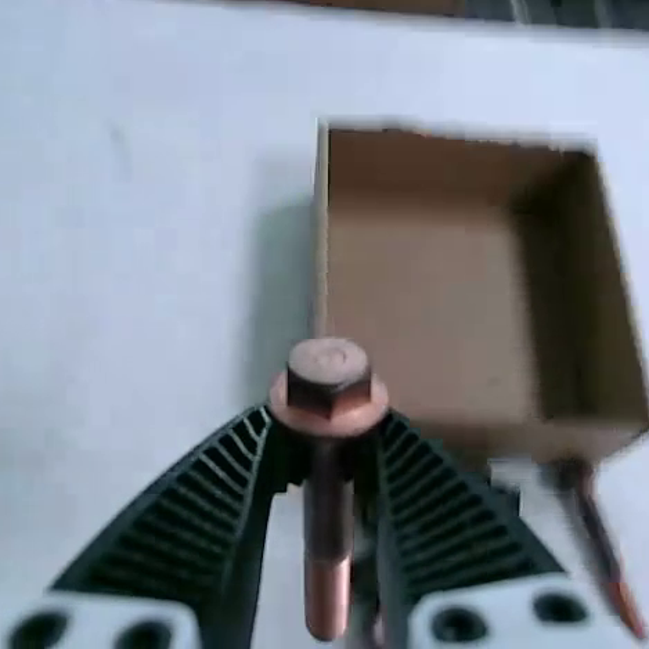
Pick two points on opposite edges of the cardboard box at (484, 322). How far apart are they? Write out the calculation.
Real span: about 16.8 cm
Endpoints: (483, 460), (486, 141)
Span in pixels = sqrt((486 - 483)^2 + (460 - 141)^2) = 319 px
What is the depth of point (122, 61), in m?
0.406
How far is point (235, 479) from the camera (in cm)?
10.4
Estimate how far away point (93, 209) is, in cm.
35.0
